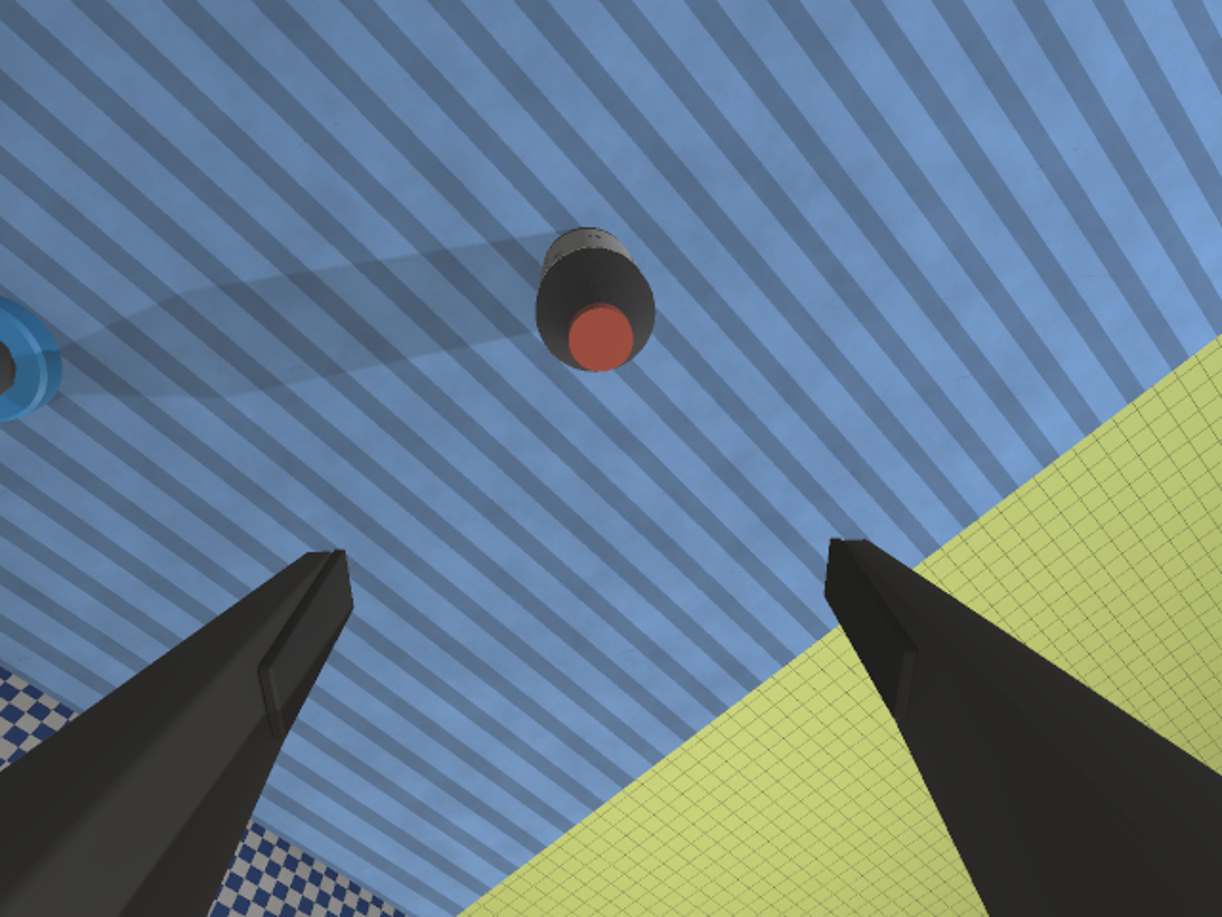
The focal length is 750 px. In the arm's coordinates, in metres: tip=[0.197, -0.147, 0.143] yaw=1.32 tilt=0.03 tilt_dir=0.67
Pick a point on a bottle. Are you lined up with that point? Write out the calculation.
Bottle: pixel (589, 287)
Where the gripper would land: (576, 348)
Gap right in the image ≈ 0.008 m
Gap up in the image ≈ 0.023 m
Image right, in the arm's axes = (cos(yaw), sin(yaw)) = (cos(1.32), sin(1.32)) = (0.248, 0.969)
Image up, in the arm's axes = (-sin(yaw), cos(yaw)) = (-0.969, 0.248)
Move = gap right × image right + gap up × image up = 0.008 × (0.248, 0.969) + 0.023 × (-0.969, 0.248) = (-0.020, 0.013) m
New position = tip + move = (0.197, -0.147) + (-0.020, 0.013) = (0.177, -0.134) m
Length of the move = √((-0.020)² + 0.013²) = 0.024 m
Lined up (within 0.02 m)? 0.024 ≥ 0.02, so no
